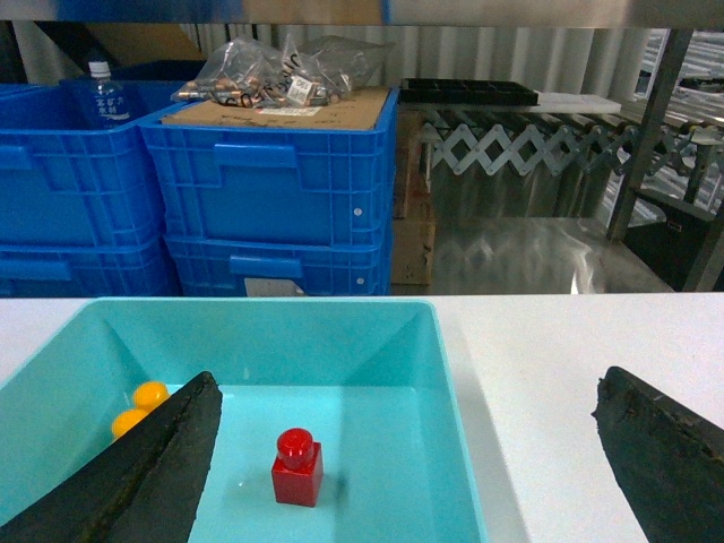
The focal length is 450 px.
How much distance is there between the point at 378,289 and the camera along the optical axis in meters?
0.698

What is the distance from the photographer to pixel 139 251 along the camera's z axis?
62.5cm

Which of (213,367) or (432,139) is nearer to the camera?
(213,367)

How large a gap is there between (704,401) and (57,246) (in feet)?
2.633

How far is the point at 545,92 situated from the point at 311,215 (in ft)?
5.761

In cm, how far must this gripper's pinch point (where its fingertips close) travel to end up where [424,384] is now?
31.7

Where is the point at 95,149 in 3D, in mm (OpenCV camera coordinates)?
(-333, -163, 554)

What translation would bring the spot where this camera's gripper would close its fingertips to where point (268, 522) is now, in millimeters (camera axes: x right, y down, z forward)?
(-82, 153, 232)

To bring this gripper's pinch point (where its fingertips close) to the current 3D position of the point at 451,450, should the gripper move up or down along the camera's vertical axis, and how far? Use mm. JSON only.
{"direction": "down", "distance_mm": 86}

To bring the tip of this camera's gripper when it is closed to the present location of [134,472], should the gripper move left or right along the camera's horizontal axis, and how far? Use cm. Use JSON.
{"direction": "left", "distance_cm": 4.5}

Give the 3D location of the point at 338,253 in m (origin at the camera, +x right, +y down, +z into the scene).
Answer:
(-0.041, -0.040, 0.636)

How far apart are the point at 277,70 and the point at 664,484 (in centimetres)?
81.6

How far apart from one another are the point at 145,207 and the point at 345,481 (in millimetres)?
470

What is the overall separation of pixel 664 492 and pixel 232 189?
0.599 m

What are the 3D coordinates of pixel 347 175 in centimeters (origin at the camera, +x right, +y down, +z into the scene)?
(-2.6, -13.8, 58.5)

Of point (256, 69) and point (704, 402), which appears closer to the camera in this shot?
point (704, 402)

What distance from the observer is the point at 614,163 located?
149.8cm

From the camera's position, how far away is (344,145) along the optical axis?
566 mm

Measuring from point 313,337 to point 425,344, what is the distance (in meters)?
0.104

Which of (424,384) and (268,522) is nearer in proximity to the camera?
(268,522)

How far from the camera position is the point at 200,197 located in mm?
620

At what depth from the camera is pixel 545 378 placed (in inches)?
18.72

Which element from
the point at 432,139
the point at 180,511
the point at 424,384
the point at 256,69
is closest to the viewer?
the point at 180,511

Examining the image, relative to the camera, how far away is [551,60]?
74.88 inches

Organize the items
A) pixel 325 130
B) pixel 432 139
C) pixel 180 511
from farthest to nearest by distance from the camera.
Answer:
pixel 432 139 > pixel 325 130 > pixel 180 511

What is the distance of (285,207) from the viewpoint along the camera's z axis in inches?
24.23

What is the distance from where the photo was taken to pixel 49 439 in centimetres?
34.7
